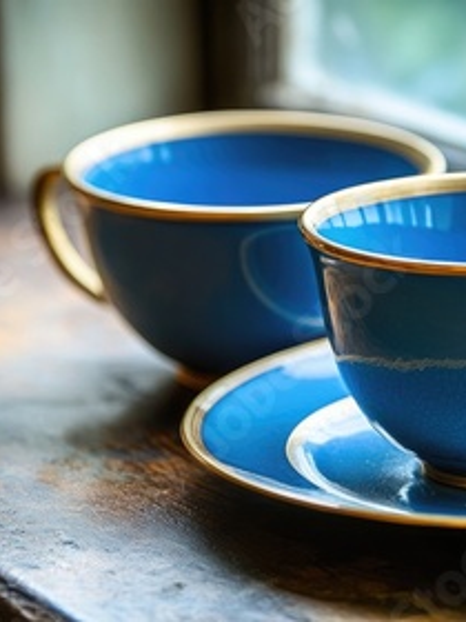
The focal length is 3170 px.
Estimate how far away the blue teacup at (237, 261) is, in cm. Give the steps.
Endpoints: (37, 173), (445, 171)
Physical size: about 11.4 cm
Apparent size = sqrt((445 - 37)^2 + (173 - 171)^2) = 408 px
Depth = focal length * physical size / apparent size = 3170 * 11.4 / 408 = 88.6 cm
